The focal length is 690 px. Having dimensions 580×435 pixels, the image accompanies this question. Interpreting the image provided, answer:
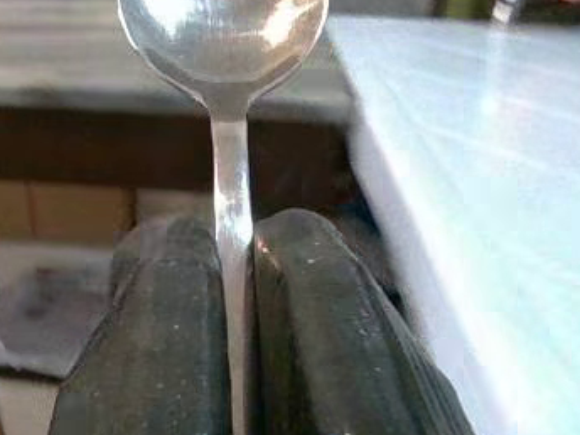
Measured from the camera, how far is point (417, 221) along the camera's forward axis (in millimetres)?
347

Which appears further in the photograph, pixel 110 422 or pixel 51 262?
pixel 51 262

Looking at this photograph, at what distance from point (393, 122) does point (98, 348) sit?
0.417m

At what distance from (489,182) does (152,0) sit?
0.298 metres

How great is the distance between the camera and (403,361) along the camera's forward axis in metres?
0.066

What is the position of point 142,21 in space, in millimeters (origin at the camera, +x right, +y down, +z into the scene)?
(-27, -36, 121)

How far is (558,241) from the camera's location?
32.9 centimetres

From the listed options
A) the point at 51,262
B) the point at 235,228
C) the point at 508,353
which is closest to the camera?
the point at 235,228

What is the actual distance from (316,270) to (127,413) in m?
0.028

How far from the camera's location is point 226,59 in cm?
12.0

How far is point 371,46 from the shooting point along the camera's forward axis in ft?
2.205

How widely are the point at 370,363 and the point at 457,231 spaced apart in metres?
0.272

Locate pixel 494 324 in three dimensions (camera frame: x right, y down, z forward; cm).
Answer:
(7.3, 3.9, 26.0)

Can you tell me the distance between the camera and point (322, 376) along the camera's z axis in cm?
6.2

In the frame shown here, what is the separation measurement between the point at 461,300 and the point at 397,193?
11.6 centimetres

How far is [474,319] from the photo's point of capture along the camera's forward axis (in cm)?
26.6

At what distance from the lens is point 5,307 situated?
965mm

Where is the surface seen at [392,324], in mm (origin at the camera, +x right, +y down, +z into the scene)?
(10, 11, 71)

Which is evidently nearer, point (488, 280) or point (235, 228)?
point (235, 228)

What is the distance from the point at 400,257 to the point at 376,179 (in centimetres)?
8.4

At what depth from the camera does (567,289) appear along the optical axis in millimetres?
289

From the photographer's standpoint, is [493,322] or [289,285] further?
[493,322]

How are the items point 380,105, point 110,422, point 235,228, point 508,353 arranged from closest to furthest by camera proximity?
point 110,422
point 235,228
point 508,353
point 380,105
